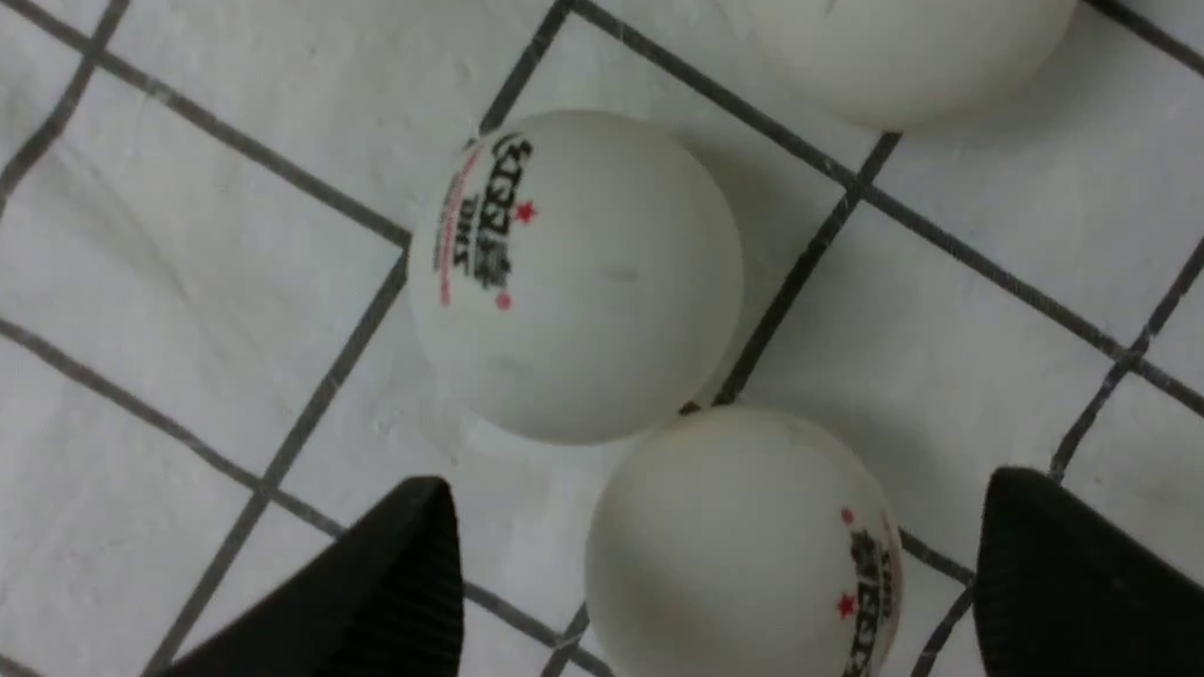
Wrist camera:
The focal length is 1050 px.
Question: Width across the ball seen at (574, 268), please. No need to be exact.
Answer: 38 millimeters

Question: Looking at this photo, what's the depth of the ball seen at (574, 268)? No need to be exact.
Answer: 110 millimeters

